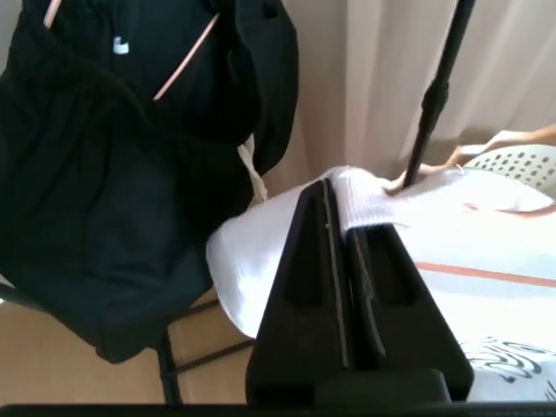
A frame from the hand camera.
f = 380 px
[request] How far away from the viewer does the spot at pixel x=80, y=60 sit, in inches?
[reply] That's 10.1 in.
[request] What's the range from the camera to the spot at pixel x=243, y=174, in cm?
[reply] That's 45.6 cm.
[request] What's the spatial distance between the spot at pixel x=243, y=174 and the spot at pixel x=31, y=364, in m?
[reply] They're about 1.211 m apart.
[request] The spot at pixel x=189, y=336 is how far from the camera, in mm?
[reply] Looks like 1283 mm.
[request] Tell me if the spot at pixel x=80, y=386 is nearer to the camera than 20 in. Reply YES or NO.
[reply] NO
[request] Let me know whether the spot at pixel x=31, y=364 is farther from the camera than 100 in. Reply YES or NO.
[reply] NO
